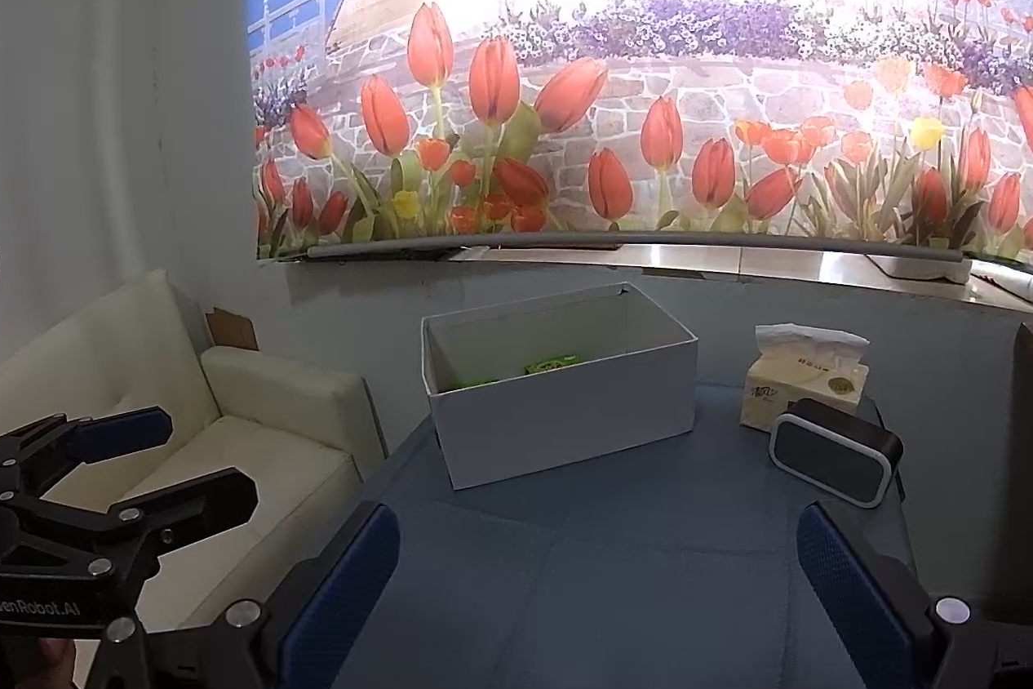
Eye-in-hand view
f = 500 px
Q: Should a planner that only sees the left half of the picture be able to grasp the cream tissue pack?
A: no
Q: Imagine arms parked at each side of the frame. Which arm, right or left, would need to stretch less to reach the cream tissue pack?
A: right
